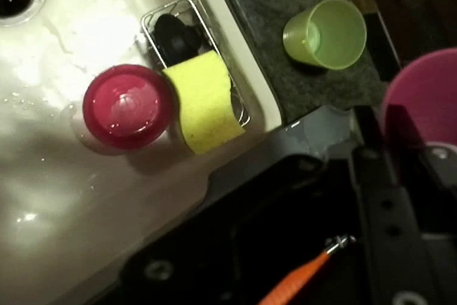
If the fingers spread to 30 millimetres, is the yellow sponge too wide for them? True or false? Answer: True.
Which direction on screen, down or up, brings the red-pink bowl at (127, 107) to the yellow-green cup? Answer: up
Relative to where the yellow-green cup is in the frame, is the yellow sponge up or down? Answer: down
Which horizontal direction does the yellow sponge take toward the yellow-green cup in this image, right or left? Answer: right
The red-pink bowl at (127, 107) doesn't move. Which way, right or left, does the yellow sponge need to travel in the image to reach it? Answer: left
